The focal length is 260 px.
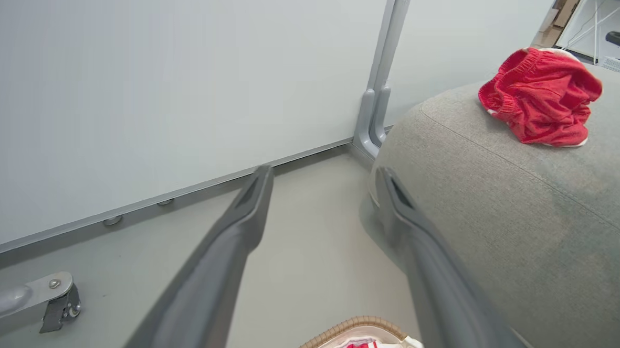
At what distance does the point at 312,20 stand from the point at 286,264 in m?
0.52

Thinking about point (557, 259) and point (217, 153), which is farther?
point (217, 153)

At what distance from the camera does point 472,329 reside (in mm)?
53

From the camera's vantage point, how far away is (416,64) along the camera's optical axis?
0.77m

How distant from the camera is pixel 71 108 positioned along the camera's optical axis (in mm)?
378

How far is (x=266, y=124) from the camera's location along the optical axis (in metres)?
0.60

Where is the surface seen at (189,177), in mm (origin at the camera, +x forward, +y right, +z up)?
(576, -269, -7)

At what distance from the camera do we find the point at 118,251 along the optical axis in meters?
0.54

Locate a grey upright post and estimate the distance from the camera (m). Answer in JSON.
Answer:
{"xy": [379, 85], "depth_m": 0.739}

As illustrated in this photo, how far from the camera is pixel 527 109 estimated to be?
341mm

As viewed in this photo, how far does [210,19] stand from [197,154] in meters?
0.27

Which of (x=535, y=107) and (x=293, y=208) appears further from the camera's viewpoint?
(x=293, y=208)

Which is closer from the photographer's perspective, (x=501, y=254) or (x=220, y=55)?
(x=501, y=254)

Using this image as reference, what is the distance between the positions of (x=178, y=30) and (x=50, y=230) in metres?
0.45

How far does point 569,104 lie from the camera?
12.93 inches

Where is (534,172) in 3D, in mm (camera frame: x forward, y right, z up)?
(332, 307, 1)

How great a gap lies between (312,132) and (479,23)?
0.70 meters

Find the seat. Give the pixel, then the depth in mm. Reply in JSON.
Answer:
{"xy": [505, 216], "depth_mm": 346}

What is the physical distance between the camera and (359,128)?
0.79 m
